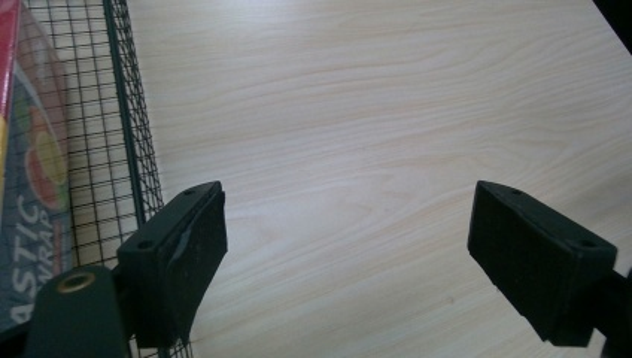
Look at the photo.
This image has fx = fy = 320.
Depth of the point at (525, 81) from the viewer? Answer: Roughly 13.9 in
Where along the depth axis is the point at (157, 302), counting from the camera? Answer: Roughly 2.6 in
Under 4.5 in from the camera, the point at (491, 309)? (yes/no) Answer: No
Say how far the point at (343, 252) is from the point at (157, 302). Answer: Roughly 7.4 in
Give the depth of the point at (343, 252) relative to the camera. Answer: Roughly 9.6 in
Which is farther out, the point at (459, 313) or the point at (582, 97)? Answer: The point at (582, 97)
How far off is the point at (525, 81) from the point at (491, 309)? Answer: Roughly 9.8 in
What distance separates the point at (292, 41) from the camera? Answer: Roughly 11.8 in
